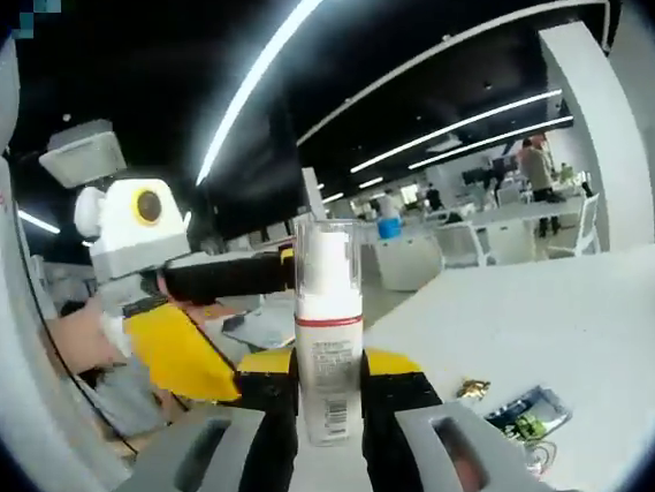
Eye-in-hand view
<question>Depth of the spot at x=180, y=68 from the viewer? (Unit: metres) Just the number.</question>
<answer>1.45</answer>
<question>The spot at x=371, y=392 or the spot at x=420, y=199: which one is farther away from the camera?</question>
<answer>spot at x=420, y=199</answer>
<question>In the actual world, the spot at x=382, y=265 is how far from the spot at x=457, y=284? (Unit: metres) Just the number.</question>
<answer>2.29</answer>
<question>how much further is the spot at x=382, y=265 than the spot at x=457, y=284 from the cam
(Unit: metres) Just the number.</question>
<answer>2.28</answer>
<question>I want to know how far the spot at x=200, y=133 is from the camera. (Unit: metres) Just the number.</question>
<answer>2.50</answer>
